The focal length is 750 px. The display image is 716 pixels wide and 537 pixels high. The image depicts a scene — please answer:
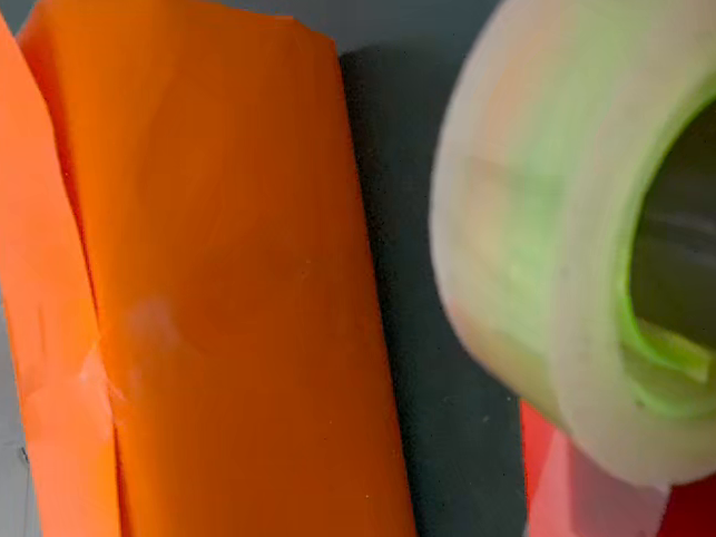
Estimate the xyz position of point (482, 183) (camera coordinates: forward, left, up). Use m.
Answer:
(0.068, -0.012, 0.007)

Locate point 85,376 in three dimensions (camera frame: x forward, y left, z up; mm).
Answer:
(210, 67, -27)

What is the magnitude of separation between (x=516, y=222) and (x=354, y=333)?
164mm

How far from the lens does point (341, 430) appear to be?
0.217 m

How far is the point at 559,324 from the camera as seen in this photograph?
61 millimetres

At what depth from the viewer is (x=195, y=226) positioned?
0.207 m

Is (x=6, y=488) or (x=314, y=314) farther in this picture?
(x=6, y=488)

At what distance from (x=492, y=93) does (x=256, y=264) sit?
0.149 meters

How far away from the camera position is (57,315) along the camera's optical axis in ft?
0.749

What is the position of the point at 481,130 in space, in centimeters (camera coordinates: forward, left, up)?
(6.9, -1.2, 1.1)

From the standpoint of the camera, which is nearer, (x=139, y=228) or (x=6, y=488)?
(x=139, y=228)

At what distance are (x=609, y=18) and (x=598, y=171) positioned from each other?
0.040 feet

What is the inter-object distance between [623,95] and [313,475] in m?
0.168

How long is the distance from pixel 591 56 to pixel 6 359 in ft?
1.567

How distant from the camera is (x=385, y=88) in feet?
0.781

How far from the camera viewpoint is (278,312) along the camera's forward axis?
0.214 metres

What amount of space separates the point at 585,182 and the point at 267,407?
6.25 inches

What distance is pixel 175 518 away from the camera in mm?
193

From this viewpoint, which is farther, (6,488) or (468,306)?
(6,488)

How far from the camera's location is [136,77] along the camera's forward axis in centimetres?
21.0

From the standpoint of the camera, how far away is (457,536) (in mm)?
215

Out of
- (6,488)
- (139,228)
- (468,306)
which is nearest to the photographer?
(468,306)

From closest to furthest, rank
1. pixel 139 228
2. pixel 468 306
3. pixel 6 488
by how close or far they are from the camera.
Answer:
pixel 468 306 < pixel 139 228 < pixel 6 488
